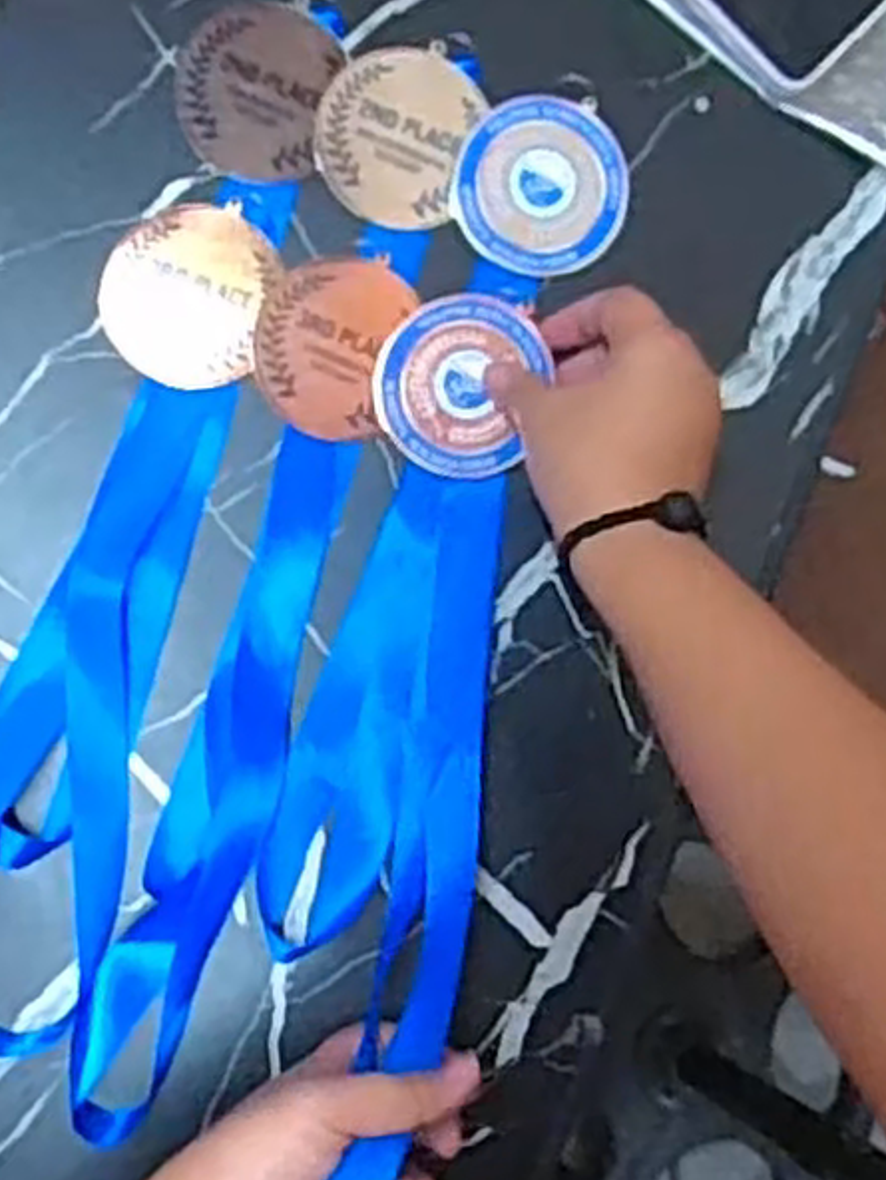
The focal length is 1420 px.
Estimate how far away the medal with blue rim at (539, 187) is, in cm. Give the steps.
Edge pixels: (539, 95), (539, 279)
Actual size ≈ 7.8 cm
Apparent size = 279 − 95 = 184 px
Distance = focal length × actual size ÷ apparent size = 1420 × 7.8 ÷ 184 = 60.2 cm
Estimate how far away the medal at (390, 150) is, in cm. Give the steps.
Edge pixels: (400, 47), (400, 231)
Actual size ≈ 7.7 cm
Apparent size = 231 − 47 = 184 px
Distance = focal length × actual size ÷ apparent size = 1420 × 7.7 ÷ 184 = 59.4 cm
